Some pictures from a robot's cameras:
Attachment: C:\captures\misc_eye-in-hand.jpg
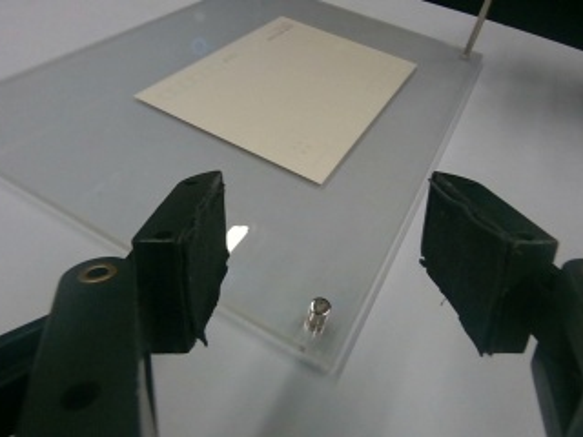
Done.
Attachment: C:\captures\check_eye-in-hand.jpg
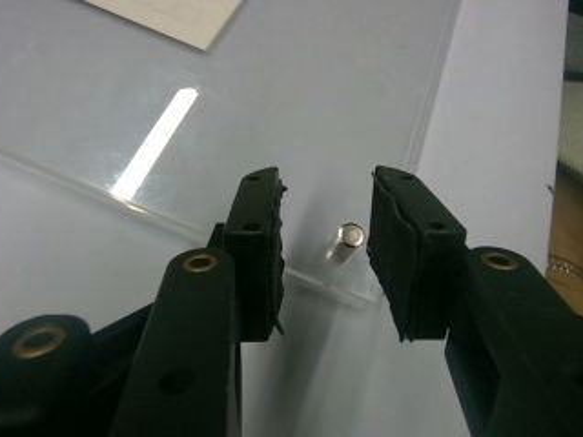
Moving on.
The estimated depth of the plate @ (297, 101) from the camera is 15.4 centimetres.
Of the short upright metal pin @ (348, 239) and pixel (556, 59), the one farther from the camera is pixel (556, 59).
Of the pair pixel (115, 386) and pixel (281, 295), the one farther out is pixel (281, 295).
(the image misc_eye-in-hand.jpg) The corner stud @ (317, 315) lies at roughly 15.5 centimetres from the camera.
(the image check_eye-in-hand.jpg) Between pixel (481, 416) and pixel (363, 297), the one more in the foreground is pixel (481, 416).
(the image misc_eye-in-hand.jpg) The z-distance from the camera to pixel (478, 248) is 8.1 centimetres.
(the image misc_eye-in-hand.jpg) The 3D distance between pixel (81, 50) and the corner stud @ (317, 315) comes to 26.5 centimetres.
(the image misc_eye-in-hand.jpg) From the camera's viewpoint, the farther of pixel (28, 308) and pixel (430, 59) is pixel (430, 59).
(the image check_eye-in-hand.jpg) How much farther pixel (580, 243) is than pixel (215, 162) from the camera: 5.4 centimetres.
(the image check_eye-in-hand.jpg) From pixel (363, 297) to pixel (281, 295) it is 2.8 centimetres.
